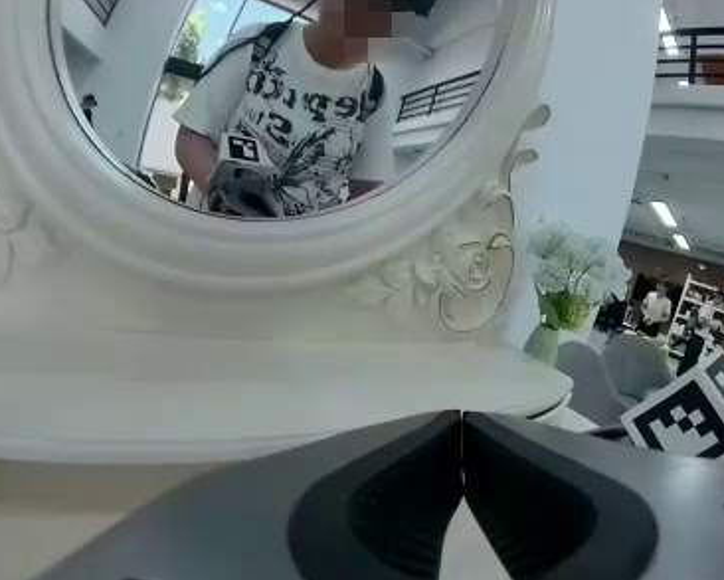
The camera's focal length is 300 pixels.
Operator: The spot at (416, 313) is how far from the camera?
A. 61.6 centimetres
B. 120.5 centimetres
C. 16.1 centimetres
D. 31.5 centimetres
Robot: D
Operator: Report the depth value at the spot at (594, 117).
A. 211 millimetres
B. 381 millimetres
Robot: B
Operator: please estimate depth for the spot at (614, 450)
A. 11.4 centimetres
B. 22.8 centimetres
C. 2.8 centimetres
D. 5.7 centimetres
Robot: D
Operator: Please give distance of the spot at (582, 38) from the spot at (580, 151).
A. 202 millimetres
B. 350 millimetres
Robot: A
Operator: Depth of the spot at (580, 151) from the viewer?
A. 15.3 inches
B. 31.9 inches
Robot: A
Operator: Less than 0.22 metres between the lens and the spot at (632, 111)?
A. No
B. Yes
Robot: A
